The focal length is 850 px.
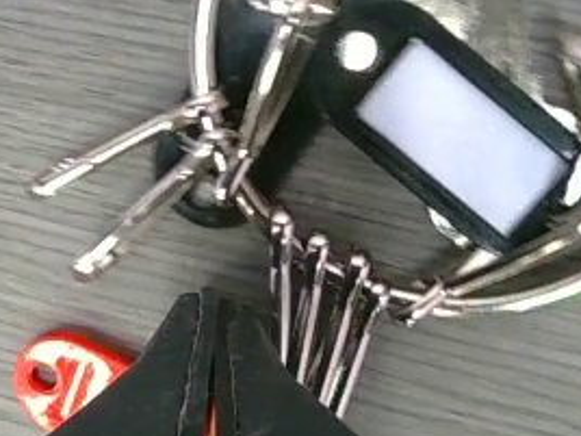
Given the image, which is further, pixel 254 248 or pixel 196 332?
pixel 254 248

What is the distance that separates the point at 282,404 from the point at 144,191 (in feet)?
0.20

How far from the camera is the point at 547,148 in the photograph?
128 millimetres

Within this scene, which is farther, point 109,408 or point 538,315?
point 538,315

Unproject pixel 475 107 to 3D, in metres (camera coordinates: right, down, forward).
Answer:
(0.027, -0.016, 0.128)

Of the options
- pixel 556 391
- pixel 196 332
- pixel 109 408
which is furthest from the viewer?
pixel 556 391

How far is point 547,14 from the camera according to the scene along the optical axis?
0.13 m

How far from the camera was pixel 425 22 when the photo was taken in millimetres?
127

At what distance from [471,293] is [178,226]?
50 millimetres

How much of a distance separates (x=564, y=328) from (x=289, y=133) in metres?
0.06

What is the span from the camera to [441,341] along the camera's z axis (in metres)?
0.15

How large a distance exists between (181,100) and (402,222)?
42mm

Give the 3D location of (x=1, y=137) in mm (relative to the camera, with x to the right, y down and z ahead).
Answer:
(-52, -14, 148)

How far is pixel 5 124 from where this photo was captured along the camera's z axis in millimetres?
148

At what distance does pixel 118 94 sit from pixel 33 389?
57 millimetres

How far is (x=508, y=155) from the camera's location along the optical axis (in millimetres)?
129

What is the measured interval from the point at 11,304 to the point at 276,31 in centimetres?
7.2

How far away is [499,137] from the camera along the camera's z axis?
129 mm

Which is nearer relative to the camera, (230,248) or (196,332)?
(196,332)

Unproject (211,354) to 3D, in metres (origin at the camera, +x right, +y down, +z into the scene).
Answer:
(-0.011, 0.019, 0.116)

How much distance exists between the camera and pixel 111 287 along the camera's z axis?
0.501 feet

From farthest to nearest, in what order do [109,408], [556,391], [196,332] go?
[556,391] > [196,332] > [109,408]

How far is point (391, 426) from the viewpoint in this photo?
0.15 metres
